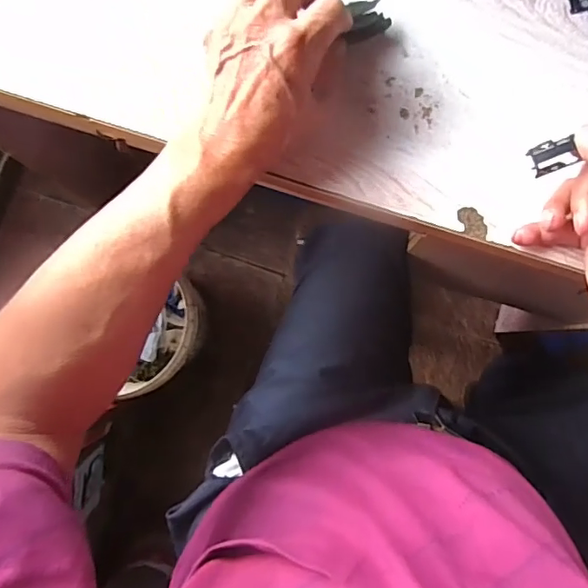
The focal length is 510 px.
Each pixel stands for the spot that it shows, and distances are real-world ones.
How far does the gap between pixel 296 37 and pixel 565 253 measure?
0.24 m

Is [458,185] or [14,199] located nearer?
[458,185]

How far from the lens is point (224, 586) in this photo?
268mm

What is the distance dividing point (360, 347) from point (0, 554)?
34.5 centimetres

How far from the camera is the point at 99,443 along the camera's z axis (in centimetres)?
99.5

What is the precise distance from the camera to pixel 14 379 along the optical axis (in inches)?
11.77

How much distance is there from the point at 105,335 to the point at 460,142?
282mm

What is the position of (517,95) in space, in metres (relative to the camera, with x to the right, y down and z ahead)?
(0.171, -0.152, 0.368)

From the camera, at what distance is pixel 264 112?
1.051 ft

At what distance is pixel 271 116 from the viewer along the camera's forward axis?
321mm

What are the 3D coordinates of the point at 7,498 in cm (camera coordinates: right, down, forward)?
(-13.5, 9.7, 26.0)

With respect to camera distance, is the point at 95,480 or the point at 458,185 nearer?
the point at 458,185

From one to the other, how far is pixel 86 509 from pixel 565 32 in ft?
3.28

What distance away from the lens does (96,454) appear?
97.3 centimetres

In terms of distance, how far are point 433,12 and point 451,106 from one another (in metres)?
0.08

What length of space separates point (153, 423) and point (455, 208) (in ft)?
2.90

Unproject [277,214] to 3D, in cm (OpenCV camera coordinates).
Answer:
(-3.2, -17.8, 113.6)

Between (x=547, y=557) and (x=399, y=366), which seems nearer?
(x=547, y=557)

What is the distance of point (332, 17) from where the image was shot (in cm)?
30.9

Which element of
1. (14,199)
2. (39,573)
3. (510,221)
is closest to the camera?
(39,573)

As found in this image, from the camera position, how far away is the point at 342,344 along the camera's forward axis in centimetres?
52.9

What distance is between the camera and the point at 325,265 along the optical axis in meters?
0.60

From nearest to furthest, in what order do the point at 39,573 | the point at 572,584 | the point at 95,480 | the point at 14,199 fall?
1. the point at 39,573
2. the point at 572,584
3. the point at 95,480
4. the point at 14,199
